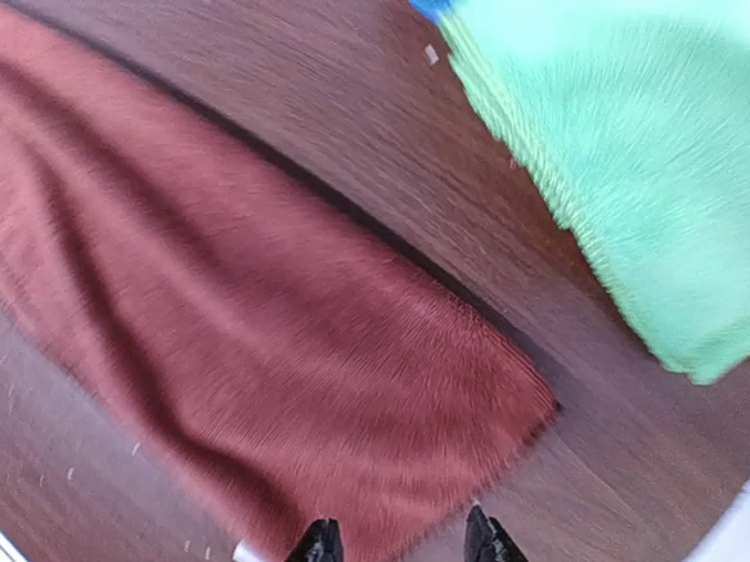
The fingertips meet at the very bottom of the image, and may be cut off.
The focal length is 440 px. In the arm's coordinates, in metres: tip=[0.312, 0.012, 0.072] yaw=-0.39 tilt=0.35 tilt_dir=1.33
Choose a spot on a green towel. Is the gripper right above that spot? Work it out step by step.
Green towel: pixel (650, 115)
Going straight down, the gripper lands at: (413, 433)
Offset right in the image ~ 0.064 m
Offset up in the image ~ 0.103 m
Image right, in the arm's axes = (cos(yaw), sin(yaw)) = (cos(-0.39), sin(-0.39)) = (0.925, -0.380)
Image up, in the arm's axes = (-sin(yaw), cos(yaw)) = (0.380, 0.925)
Move = offset right * image right + offset up * image up = 0.064 * (0.925, -0.380) + 0.103 * (0.380, 0.925) = (0.098, 0.071) m
Target = tip + move = (0.312, 0.012) + (0.098, 0.071) = (0.410, 0.083) m
Length of the move = sqrt(0.098**2 + 0.071**2) = 0.121 m
Lined up (within 0.02 m)? 0.121 >= 0.02, so no
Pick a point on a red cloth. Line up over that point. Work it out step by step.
Red cloth: pixel (304, 376)
Going straight down, the gripper lands at: (413, 433)
Offset right in the image ~ -0.042 m
Offset up in the image ~ 0.024 m
Image right, in the arm's axes = (cos(yaw), sin(yaw)) = (cos(-0.39), sin(-0.39)) = (0.925, -0.380)
Image up, in the arm's axes = (-sin(yaw), cos(yaw)) = (0.380, 0.925)
Move = offset right * image right + offset up * image up = -0.042 * (0.925, -0.380) + 0.024 * (0.380, 0.925) = (-0.030, 0.038) m
Target = tip + move = (0.312, 0.012) + (-0.030, 0.038) = (0.282, 0.050) m
Length of the move = sqrt((-0.030)**2 + 0.038**2) = 0.048 m
Already lined up (within 0.02 m)? 0.048 >= 0.02, so no
